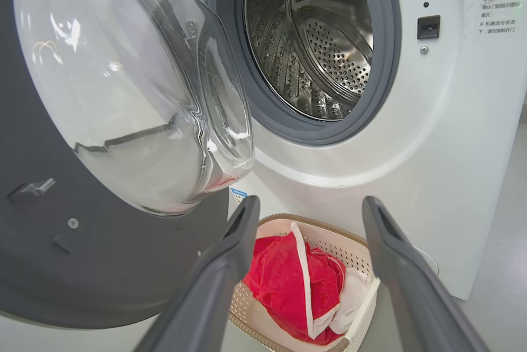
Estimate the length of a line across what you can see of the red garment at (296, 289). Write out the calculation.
Physical size ≈ 14.4 cm
Opposite edges: (275, 322), (322, 252)
Size in pixels = sqrt((322 - 275)^2 + (322 - 252)^2) = 84 px
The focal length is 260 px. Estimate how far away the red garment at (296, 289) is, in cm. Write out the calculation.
Depth = focal length * physical size / size in pixels = 260 * 14.4 / 84 = 44.6 cm
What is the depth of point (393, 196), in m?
0.400
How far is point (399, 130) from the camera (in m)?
0.355
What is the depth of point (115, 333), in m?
0.555
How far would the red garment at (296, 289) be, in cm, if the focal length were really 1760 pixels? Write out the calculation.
Depth = focal length * physical size / size in pixels = 1760 * 14.4 / 84 = 301.7 cm
